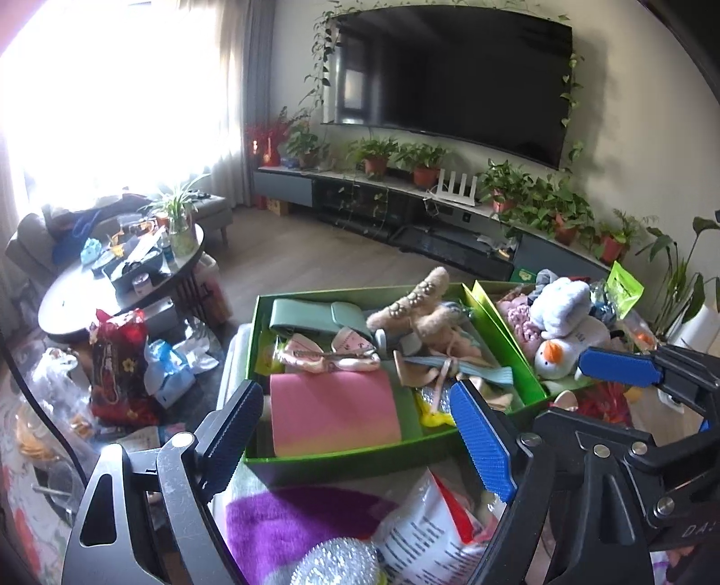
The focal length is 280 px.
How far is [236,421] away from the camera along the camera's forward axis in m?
0.086

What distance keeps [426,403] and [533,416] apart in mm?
115

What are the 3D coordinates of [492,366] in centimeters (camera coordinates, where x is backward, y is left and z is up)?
(-28.3, -15.1, -6.6)

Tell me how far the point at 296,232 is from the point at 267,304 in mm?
1724

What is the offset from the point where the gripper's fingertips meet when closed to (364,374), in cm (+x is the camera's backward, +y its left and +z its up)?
(-10.6, -0.6, -2.3)

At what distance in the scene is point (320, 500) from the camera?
201 mm

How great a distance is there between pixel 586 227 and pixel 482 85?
3.044 feet

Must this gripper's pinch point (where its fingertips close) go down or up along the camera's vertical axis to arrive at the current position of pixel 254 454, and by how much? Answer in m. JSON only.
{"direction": "down", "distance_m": 0.076}

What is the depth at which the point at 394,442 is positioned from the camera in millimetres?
201

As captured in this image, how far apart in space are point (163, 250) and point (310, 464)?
0.801 meters

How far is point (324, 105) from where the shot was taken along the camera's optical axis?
1.659 m

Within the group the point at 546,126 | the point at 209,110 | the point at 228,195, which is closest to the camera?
the point at 546,126

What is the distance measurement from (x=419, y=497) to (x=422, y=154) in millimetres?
1564

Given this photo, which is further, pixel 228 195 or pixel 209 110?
pixel 228 195

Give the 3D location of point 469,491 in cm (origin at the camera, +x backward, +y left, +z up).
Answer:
(-18.9, -9.7, -15.9)

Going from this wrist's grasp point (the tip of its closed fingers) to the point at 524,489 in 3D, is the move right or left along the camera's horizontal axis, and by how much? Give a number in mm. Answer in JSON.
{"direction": "right", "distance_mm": 43}

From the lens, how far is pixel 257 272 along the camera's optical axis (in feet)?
4.862

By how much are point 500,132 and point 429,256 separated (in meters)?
0.842

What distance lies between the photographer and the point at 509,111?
1044 mm

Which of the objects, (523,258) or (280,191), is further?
(280,191)

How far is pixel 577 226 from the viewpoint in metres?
0.971

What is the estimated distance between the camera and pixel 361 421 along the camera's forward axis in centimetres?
20.7

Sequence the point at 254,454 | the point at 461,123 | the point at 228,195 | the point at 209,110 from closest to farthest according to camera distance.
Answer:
the point at 254,454 < the point at 461,123 < the point at 209,110 < the point at 228,195

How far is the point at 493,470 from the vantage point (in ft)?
0.230

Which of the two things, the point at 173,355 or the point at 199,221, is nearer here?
the point at 173,355

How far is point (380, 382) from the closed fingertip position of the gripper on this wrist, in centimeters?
10.9

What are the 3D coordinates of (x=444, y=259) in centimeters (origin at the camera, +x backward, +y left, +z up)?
(-139.0, -45.3, 25.4)
